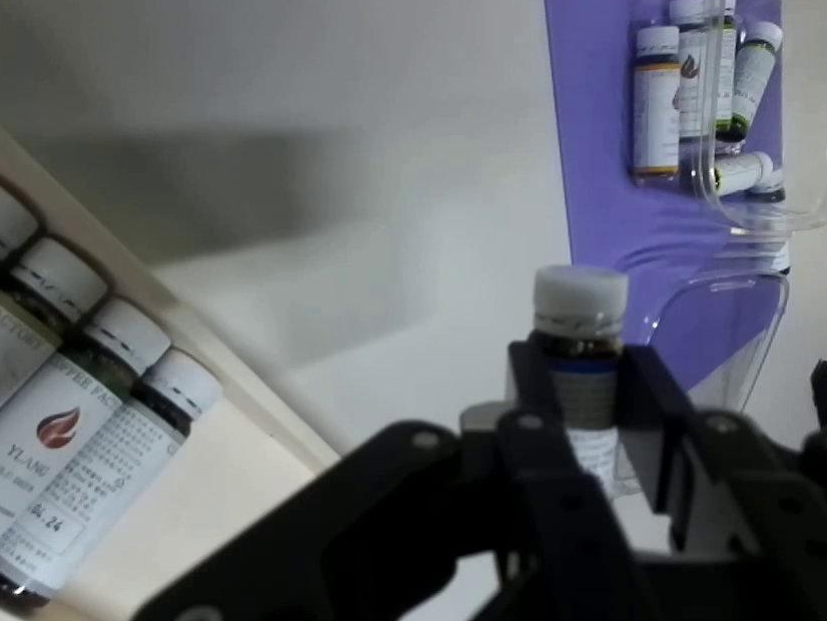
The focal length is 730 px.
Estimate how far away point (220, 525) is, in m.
0.264
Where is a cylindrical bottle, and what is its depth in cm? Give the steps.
Position in the image: (33, 436)
Edge pixels: (2, 408), (64, 467)
Size in pixels = sqrt((64 - 2)^2 + (467 - 408)^2) = 86 px
Physical size: about 2.2 cm
Distance from the camera = focal length * physical size / size in pixels = 730 * 2.2 / 86 = 18.7 cm
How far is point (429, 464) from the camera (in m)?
0.113
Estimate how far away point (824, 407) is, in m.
0.691
